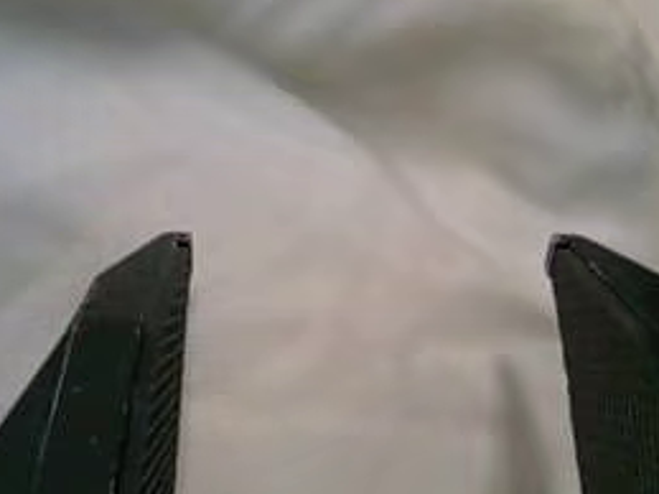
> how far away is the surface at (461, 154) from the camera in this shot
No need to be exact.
By my estimate, the surface at (461, 154) is 171 millimeters from the camera.
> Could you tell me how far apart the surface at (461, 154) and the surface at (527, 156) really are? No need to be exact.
The surface at (527, 156) lies at a distance from the surface at (461, 154) of about 12 millimeters.
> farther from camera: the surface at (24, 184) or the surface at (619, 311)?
Given the surface at (24, 184) and the surface at (619, 311), the farther one from the lens is the surface at (24, 184).
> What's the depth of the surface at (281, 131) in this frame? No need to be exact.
The camera is separated from the surface at (281, 131) by 148 millimeters.
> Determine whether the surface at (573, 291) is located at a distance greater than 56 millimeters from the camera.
Yes
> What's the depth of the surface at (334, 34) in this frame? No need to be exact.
The depth at the surface at (334, 34) is 147 millimeters.
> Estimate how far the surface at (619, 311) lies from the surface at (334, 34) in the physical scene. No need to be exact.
As the crow flies, the surface at (334, 34) to the surface at (619, 311) is 67 millimeters.
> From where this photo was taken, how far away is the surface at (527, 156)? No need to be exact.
Relative to the camera, the surface at (527, 156) sits at a depth of 175 millimeters.
